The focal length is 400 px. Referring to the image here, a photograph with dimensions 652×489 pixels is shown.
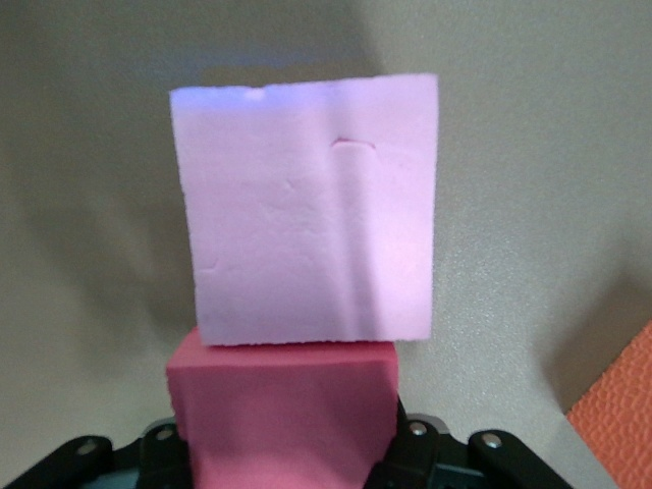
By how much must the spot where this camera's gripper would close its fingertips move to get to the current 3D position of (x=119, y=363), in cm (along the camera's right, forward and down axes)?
(-8.2, 1.0, -0.8)

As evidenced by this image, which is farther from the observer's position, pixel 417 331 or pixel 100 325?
pixel 100 325

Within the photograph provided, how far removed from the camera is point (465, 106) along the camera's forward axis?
0.139m

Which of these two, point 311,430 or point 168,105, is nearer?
point 311,430

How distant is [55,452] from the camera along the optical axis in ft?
0.339

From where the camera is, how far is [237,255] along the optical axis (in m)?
0.097

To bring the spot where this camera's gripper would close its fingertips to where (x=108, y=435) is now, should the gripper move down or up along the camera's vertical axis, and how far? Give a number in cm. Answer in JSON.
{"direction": "down", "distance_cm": 3.0}

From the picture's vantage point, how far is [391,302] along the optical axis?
0.098m

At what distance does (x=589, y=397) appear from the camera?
0.520 feet

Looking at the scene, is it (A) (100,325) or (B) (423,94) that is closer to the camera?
(B) (423,94)

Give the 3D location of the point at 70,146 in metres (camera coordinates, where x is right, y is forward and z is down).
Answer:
(-0.100, 0.152, -0.039)

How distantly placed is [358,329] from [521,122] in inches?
3.82

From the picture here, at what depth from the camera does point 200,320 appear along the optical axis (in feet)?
0.341

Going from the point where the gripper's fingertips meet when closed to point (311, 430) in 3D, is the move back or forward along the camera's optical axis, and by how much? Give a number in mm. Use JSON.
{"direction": "back", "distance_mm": 59}

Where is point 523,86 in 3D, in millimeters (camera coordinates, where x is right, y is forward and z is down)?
(68, 136, -56)

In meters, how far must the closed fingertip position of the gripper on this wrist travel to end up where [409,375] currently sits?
0.045

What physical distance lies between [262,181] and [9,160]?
12.9cm

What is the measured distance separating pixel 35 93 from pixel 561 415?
0.248 meters

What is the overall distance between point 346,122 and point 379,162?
0.037 ft

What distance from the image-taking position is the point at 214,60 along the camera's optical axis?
14.1 centimetres

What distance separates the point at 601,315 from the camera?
154 mm

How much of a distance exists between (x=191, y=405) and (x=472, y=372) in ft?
0.374

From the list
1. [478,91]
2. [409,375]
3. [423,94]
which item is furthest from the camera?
[409,375]

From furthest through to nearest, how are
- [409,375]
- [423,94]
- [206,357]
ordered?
1. [409,375]
2. [206,357]
3. [423,94]

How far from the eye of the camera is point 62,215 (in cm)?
15.9

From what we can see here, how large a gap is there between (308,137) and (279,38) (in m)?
0.071

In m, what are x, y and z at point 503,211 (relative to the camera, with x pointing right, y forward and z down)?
(0.066, 0.147, -0.013)
